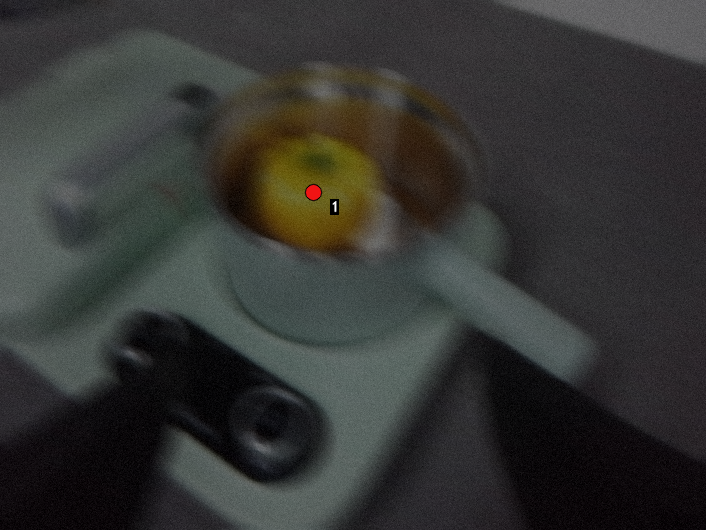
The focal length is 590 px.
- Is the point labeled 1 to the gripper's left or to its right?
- Left
